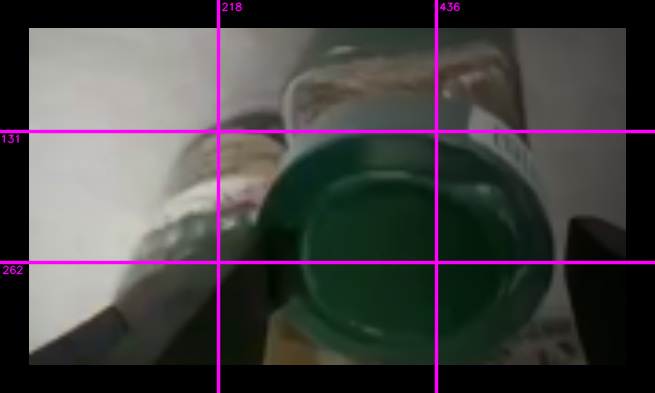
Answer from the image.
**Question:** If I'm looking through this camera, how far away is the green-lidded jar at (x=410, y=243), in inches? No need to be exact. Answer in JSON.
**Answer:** {"result_in": 4}

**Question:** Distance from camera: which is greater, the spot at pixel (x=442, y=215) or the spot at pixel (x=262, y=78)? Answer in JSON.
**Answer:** {"result": "spot at pixel (x=262, y=78)"}

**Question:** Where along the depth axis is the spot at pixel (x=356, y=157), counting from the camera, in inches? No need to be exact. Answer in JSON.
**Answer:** {"result_in": 4}

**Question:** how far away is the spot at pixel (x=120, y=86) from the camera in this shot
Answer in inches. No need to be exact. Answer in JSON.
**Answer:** {"result_in": 8}

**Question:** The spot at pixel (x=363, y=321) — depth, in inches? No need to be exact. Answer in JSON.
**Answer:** {"result_in": 4}

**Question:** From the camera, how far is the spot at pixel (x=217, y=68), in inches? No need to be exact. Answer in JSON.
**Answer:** {"result_in": 8}

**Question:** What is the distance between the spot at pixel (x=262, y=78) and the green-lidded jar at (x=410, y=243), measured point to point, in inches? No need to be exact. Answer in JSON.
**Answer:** {"result_in": 5}

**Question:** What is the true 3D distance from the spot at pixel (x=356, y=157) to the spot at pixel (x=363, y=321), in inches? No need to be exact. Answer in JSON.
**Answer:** {"result_in": 1}

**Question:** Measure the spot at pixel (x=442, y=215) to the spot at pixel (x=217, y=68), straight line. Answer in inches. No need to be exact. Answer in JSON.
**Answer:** {"result_in": 5}

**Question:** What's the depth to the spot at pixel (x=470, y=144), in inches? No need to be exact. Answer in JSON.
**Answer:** {"result_in": 4}

